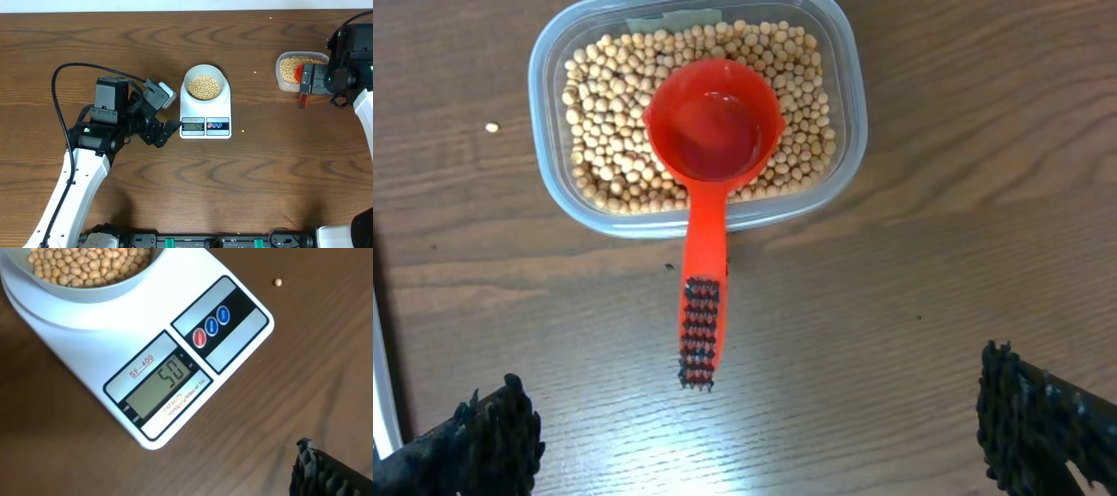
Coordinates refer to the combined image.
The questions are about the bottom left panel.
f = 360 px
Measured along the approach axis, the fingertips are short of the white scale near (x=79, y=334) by 176 mm.
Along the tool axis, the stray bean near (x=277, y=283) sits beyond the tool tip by 246 mm.
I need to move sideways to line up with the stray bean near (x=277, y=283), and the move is 121 mm to the right.
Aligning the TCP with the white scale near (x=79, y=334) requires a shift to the left.
